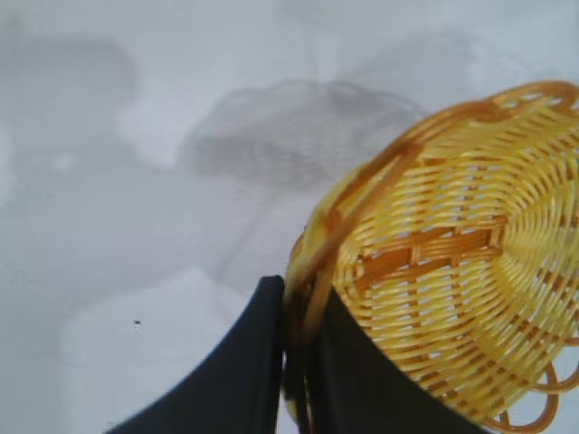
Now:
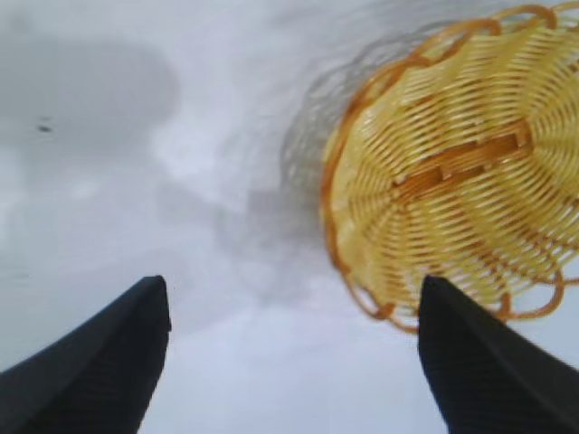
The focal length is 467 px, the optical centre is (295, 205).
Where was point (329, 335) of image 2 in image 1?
out of view
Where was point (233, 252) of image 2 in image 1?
hidden
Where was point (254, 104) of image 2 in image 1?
hidden
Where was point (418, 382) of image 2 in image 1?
out of view
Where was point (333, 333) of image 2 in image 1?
out of view
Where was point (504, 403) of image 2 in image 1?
on the gripper
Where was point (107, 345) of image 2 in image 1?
on the gripper
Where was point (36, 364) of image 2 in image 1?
on the gripper
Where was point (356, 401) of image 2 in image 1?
out of view
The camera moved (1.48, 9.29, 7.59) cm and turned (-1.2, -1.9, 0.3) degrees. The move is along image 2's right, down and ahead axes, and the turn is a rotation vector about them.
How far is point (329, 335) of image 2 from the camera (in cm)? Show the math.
Match in image 1: out of view, so can't triangulate
Estimated depth ≈ 24.0 cm
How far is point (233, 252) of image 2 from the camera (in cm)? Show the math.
Match in image 1: hidden, so can't triangulate
Estimated depth ≈ 22.0 cm
